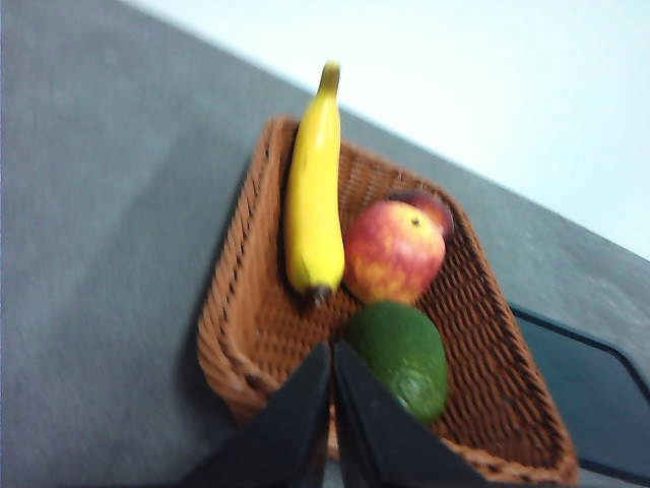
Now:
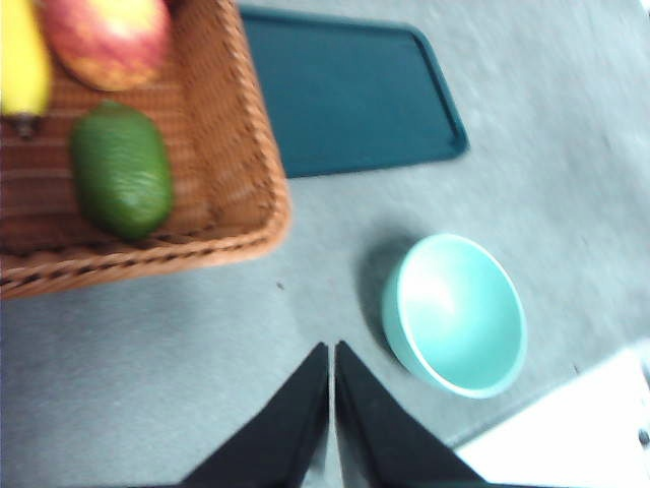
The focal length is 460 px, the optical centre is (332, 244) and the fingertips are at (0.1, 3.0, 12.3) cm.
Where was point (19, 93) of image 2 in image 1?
[326, 267]
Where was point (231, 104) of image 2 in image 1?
[489, 338]
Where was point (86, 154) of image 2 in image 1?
[378, 328]
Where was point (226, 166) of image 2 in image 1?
[479, 399]
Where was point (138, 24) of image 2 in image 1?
[429, 248]
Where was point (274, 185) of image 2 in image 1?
[559, 426]
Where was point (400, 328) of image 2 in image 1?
out of view
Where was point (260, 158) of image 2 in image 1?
[536, 394]
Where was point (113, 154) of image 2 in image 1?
[405, 334]
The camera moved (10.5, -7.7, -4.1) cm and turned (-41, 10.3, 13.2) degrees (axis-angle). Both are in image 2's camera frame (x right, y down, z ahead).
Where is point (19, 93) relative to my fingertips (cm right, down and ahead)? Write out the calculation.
Match in image 1: (326, 267)
Lens distortion: small
Without the rotation = (326, 267) rotated by (41, -10.3, -13.2) degrees = (186, -105)
Shift in y = -105 − 93 = -198 px
Pixels from centre = -105 − 244 = -349 px
Depth = (focal length × move down − pixels from centre × move ahead) ÷ shift = (460 × (-7.7) − (-349) × (-4.1)) ÷ (-198) = (-3542 − 1430.9) ÷ (-198) = -4972.9 ÷ (-198) = 25.1 cm
Right of the camera = (x − centre x) × depth ÷ focal length = (19 − 332) × 25.1 ÷ 460 = -17.1 cm
Down from the camera = (y − centre y) × depth ÷ focal length = (93 − 244) × 25.1 ÷ 460 = -8.2 cm
Offset = (right, down, depth) − fingertips = (-17.1, -8.2, 25.1) − (0.1, 3.0, 12.3) = (-17.2, -11.2, 12.8) cm
Between the fingers? no
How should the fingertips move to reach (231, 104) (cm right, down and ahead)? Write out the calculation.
Match in image 1: (489, 338)
Lens distortion: small
Without the rotation = (489, 338) rotated by (41, -10.3, -13.2) degrees = (391, -45)
Shift in x = 391 − 231 = 160 px
Pixels from centre = 391 − 332 = 59 px
Depth = (focal length × move right − pixels from centre × move ahead) ÷ shift = (460 × 10.5 − 59 × (-4.1)) ÷ 160 = (4830 − (-241.9)) ÷ 160 = 5071.9 ÷ 160 = 31.7 cm
Right of the camera = (x − centre x) × depth ÷ focal length = (231 − 332) × 31.7 ÷ 460 = -7.0 cm
Down from the camera = (y − centre y) × depth ÷ focal length = (104 − 244) × 31.7 ÷ 460 = -9.6 cm
Offset = (right, down, depth) − fingertips = (-7.0, -9.6, 31.7) − (0.1, 3.0, 12.3) = (-7.1, -12.6, 19.4) cm
Between the fingers? no
